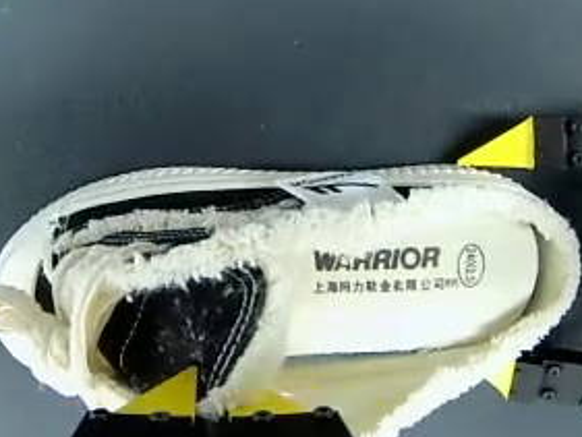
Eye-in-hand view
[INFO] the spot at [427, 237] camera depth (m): 0.157
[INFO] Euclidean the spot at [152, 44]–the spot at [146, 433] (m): 0.176
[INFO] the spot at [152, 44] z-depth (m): 0.191
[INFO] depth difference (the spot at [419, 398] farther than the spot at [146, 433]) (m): 0.057
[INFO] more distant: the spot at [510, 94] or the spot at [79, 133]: spot at [79, 133]
